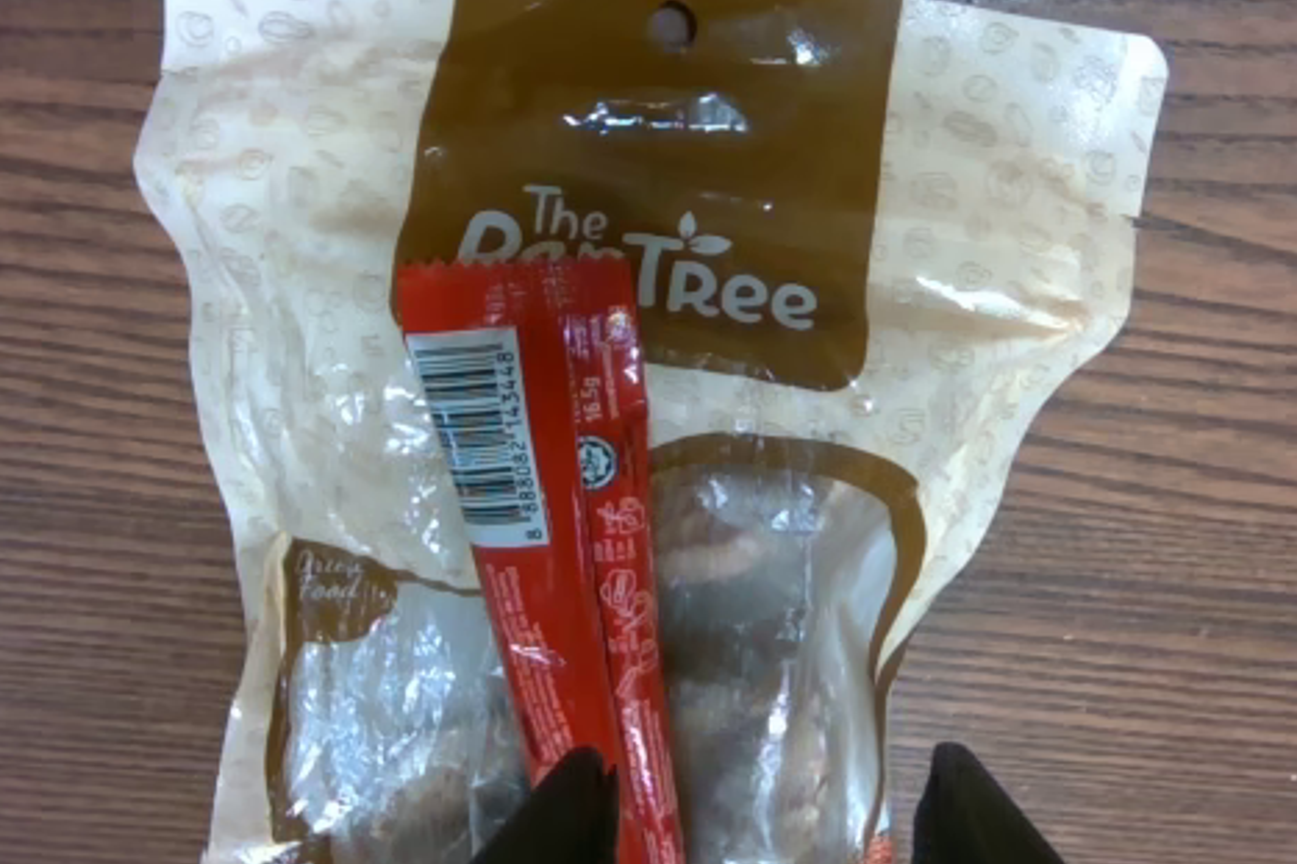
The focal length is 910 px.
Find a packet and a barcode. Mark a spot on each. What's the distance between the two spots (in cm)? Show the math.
Packet: at (854, 170), depth ≈ 14.1 cm
Barcode: at (465, 362), depth ≈ 12.8 cm
Difference across the image ≈ 6.5 cm
Depth difference = 14.1 - 12.8 = 1.3 cm
Distance = √(difference across the image² + depth difference²) = √(6.5² + 1.3²) = 6.6 cm
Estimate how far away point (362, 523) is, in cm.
14.9
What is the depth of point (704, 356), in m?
0.133
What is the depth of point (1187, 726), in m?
0.193
